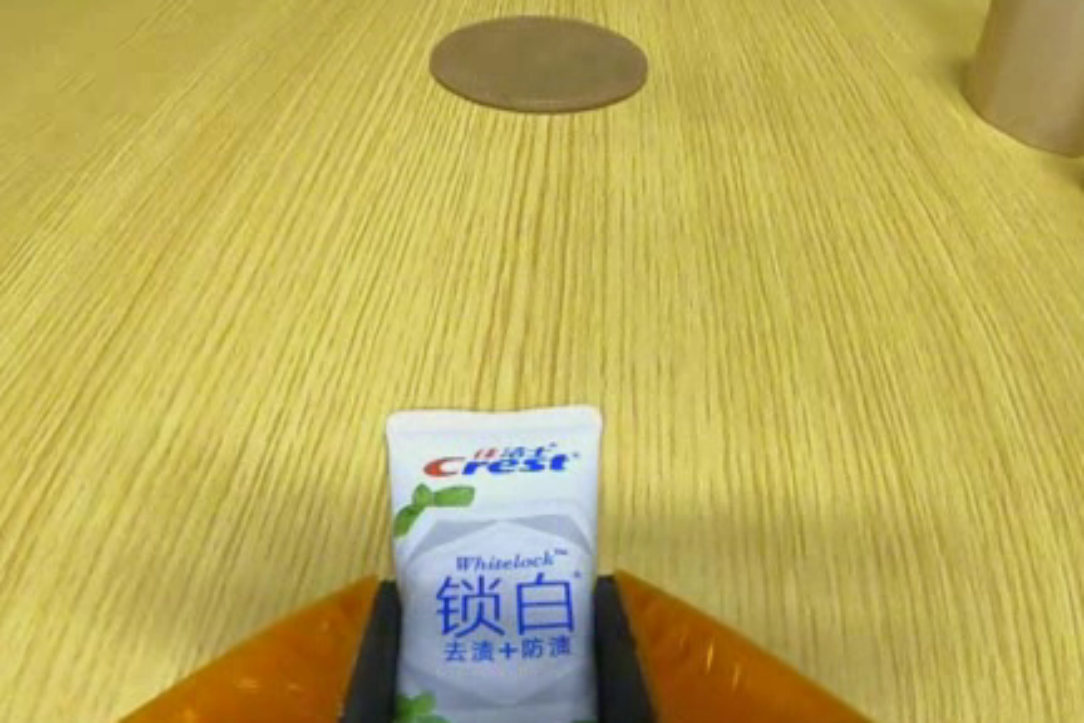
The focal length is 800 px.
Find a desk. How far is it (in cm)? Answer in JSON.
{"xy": [41, 355], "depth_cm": 20.6}
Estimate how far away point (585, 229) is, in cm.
26.0
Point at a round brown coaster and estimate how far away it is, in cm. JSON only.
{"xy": [538, 66], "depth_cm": 34.9}
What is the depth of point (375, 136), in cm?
30.3
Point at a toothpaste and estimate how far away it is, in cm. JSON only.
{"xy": [493, 706], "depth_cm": 11.1}
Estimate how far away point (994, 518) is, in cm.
17.2
